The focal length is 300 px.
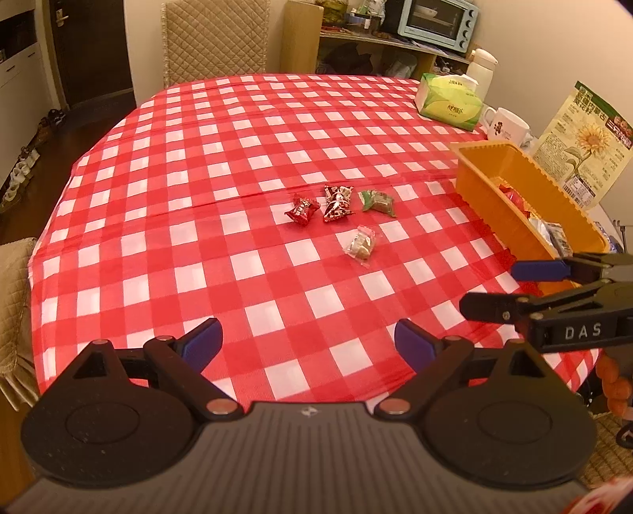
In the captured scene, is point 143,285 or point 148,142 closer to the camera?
point 143,285

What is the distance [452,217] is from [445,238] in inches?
1.77

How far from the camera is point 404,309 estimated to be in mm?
265

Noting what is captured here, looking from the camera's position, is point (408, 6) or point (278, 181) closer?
point (278, 181)

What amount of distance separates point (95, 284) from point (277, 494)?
28.8 cm

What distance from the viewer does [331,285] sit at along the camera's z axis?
273 mm

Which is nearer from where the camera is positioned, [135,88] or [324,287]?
[324,287]

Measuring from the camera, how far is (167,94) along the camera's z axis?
1.675ft

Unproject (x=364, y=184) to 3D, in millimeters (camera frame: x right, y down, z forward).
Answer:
(70, -84, 368)

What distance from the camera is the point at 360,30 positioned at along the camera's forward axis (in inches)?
38.90

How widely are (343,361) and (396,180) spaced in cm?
26.0

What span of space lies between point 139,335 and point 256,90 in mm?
517

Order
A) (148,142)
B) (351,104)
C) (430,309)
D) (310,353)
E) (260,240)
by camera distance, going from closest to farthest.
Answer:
1. (310,353)
2. (430,309)
3. (260,240)
4. (148,142)
5. (351,104)

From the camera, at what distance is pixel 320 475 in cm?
4.1

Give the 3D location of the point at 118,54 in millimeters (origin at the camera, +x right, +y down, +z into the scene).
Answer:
(-1740, -1793, 1821)

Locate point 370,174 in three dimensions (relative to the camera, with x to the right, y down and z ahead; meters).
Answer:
(0.083, -0.103, 0.387)

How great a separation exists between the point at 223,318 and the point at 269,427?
19.7cm

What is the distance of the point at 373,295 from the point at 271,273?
0.097 meters

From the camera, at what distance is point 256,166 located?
373mm

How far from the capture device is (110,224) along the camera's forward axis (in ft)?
0.938

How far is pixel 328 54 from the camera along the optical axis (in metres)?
1.268

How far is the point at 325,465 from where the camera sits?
0.141 ft

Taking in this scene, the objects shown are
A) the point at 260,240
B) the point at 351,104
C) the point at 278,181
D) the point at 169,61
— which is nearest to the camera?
the point at 260,240
